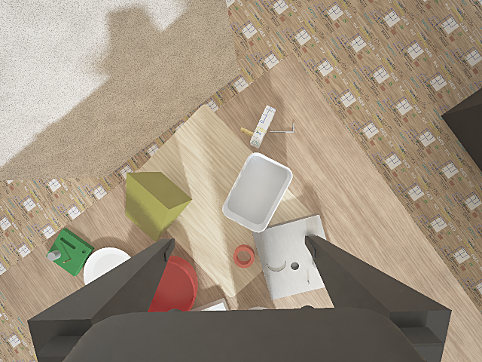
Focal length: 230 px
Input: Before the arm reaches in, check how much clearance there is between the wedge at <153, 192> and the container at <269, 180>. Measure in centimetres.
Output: 8.0
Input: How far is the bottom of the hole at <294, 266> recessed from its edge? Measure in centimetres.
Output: 1.5
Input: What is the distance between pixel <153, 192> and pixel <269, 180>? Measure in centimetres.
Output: 24.5
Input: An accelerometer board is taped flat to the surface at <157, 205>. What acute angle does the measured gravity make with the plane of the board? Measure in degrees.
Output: 46
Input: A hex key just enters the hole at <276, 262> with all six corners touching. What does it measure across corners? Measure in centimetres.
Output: 4.3
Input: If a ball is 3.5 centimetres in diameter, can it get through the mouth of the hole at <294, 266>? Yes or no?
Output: No
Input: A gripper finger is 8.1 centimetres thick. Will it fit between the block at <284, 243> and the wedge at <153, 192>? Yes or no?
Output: Yes
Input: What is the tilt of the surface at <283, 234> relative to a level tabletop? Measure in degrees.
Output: 0
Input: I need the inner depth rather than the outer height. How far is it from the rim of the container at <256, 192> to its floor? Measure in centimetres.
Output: 6.1
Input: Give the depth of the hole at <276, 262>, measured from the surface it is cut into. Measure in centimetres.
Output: 0.3
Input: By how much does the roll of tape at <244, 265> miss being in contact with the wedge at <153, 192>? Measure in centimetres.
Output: 15.0
